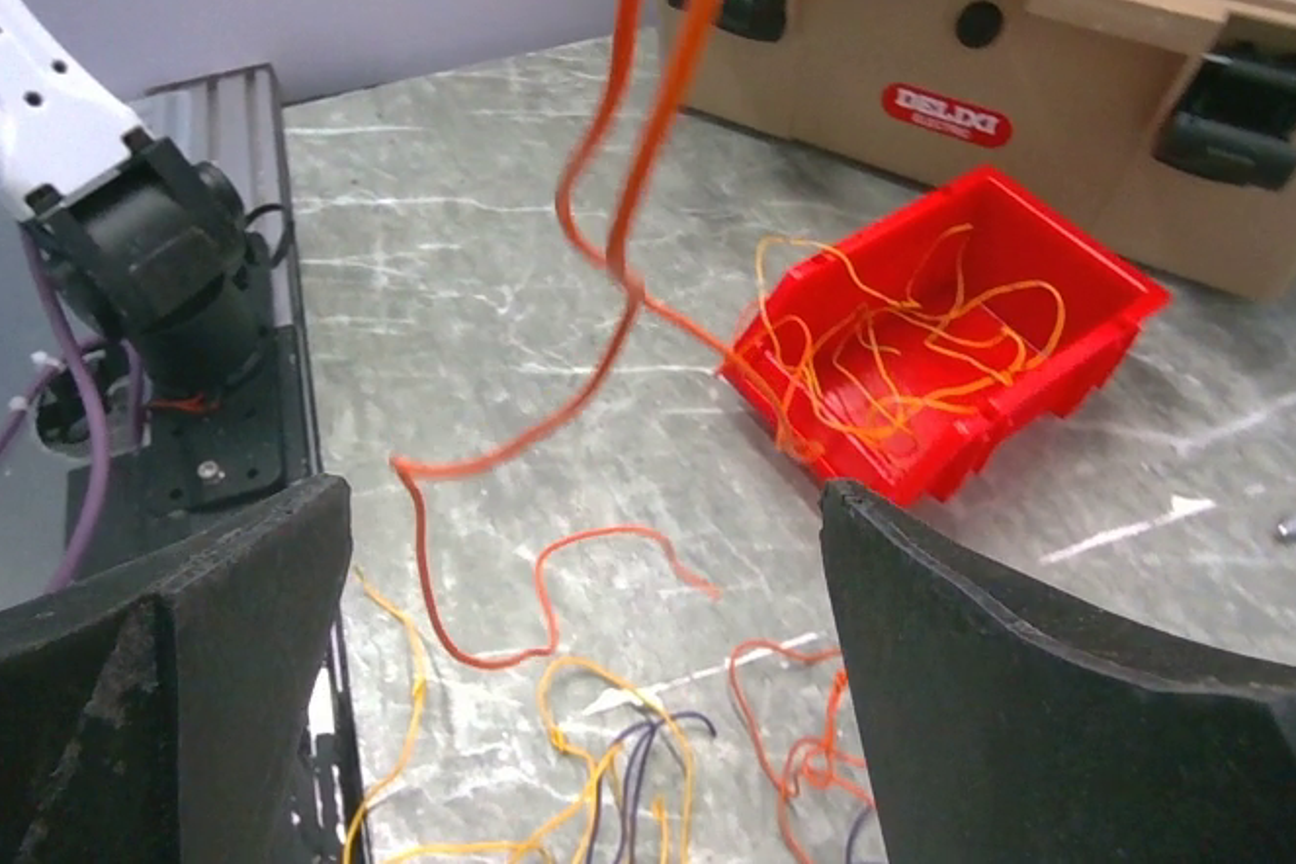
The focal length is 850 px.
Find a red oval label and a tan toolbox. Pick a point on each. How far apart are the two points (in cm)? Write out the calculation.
Red oval label: pixel (917, 106), depth ≈ 51.1 cm
Tan toolbox: pixel (980, 47), depth ≈ 45.7 cm
Difference in the image plane ≈ 2.1 cm
Depth difference = 51.1 − 45.7 = 5.4 cm
Straight-line distance = √(difference in the image plane² + depth difference²) = √(2.1² + 5.4²) = 5.8 cm
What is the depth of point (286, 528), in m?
0.121
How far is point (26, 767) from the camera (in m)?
0.068
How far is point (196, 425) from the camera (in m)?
0.466
